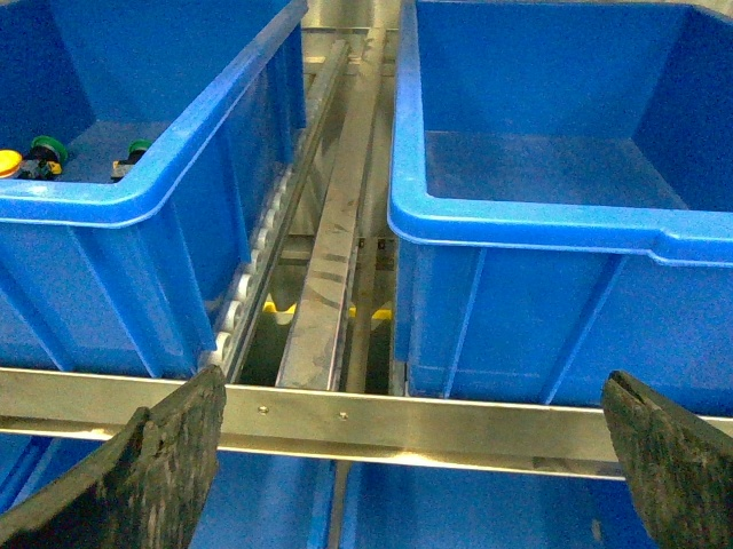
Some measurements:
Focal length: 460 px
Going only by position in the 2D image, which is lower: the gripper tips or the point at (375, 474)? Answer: the point at (375, 474)
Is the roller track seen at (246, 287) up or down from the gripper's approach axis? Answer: down
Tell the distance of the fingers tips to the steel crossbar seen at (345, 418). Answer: 20.9 centimetres
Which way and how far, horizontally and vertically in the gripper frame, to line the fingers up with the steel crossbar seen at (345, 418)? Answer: 2.3 centimetres left; 15.7 centimetres down
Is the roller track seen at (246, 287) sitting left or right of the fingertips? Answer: left
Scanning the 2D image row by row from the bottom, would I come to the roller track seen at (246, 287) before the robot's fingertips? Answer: no
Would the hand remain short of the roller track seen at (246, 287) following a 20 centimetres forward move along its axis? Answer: yes
